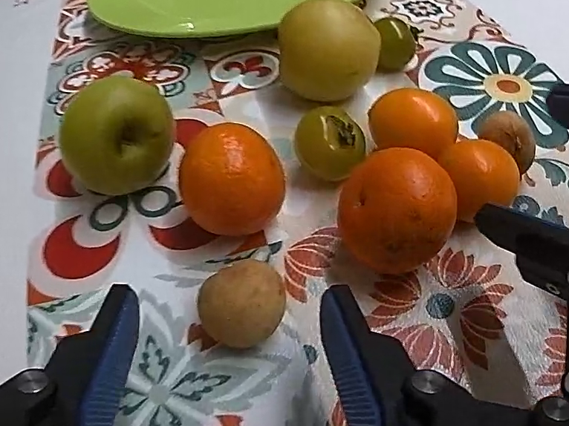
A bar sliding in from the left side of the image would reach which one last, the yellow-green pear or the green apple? The yellow-green pear
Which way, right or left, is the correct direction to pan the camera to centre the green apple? Left
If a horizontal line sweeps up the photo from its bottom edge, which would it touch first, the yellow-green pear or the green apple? The green apple
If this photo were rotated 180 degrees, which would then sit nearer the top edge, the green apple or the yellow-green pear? The green apple
